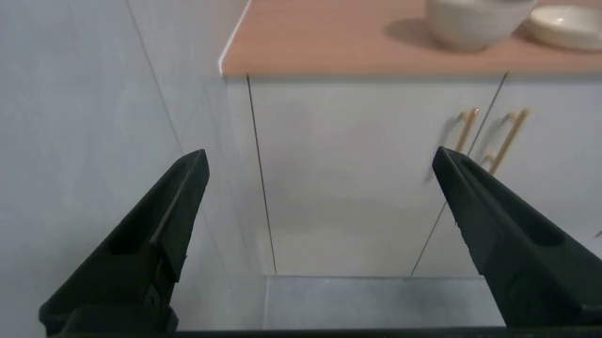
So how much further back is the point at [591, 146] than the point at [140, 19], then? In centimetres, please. Something like 33.2 cm.
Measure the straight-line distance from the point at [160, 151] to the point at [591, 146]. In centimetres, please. Approximately 72.5 cm.
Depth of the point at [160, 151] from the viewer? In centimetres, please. 26.3 cm, roughly.
